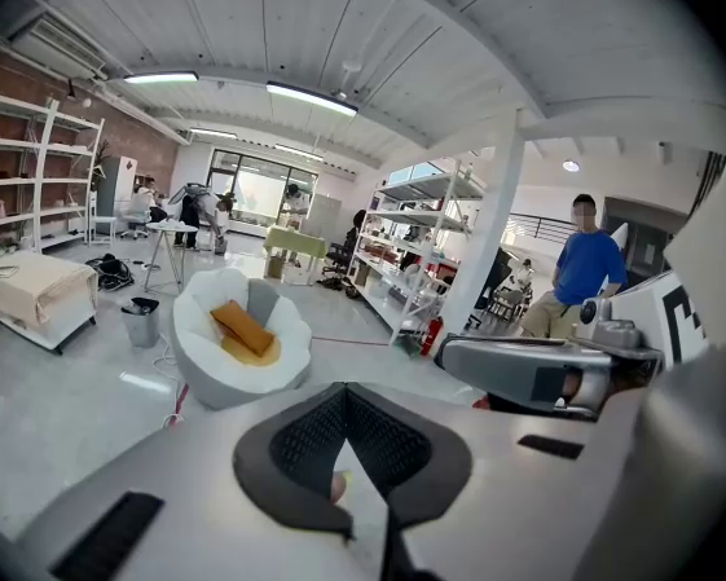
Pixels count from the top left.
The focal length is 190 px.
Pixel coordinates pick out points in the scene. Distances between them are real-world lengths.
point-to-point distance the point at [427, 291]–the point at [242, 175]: 5.84 m
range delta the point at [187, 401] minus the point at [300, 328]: -0.53 m
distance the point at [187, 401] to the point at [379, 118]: 3.72 m
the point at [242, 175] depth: 4.54 m
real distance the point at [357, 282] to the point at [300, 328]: 2.04 m
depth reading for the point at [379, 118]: 2.33 m
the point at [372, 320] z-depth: 2.52 m
